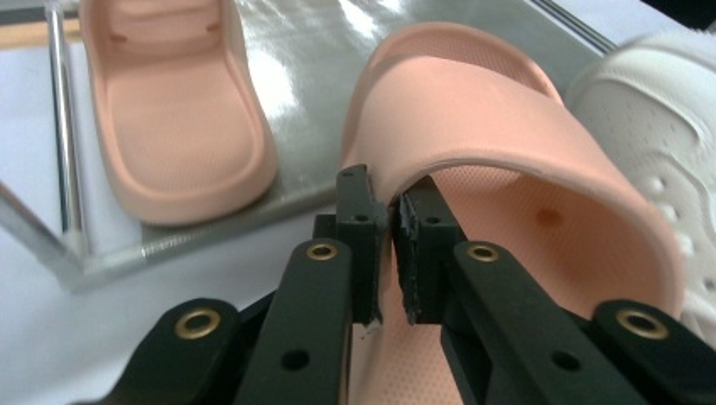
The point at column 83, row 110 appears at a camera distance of 23.7 centimetres.
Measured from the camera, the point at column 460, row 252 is 7.6 centimetres away.
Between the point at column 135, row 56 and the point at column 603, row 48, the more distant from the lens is the point at column 603, row 48.
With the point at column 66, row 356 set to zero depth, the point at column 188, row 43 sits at 10.3 centimetres.
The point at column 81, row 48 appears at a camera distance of 27.2 centimetres.
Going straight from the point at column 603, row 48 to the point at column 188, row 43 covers 39.7 centimetres.
